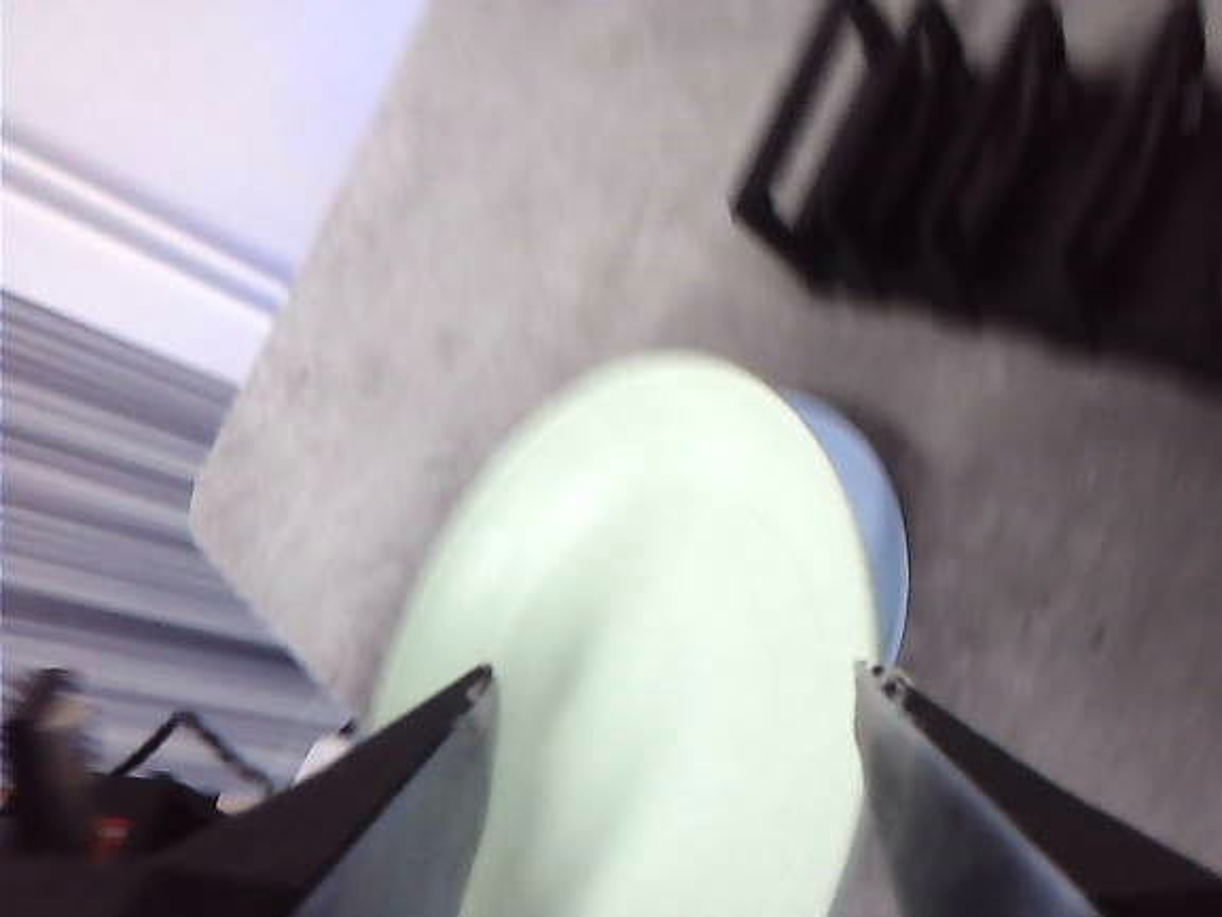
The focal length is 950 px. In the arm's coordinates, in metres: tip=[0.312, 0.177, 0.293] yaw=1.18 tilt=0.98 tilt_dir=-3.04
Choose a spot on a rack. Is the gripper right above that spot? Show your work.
Rack: pixel (1059, 172)
Spot straight below the gripper: (1143, 863)
Error right in the picture: about 0.025 m (as if seen from straight overhead; perspective puts the point's pixel left of the landing spot)
Error up in the picture: about 0.284 m
Picture right, in the arm's axes = (cos(yaw), sin(yaw)) = (cos(1.18), sin(1.18)) = (0.381, 0.925)
Picture up, in the arm's axes = (-sin(yaw), cos(yaw)) = (-0.925, 0.381)
Move = error right * picture right + error up * picture up = 0.025 * (0.381, 0.925) + 0.284 * (-0.925, 0.381) = (-0.253, 0.131) m
New position = tip + move = (0.312, 0.177) + (-0.253, 0.131) = (0.059, 0.308) m
Length of the move = sqrt((-0.253)^2 + 0.131^2) = 0.285 m
Lined up (within 0.02 m)? 0.285 >= 0.02, so no
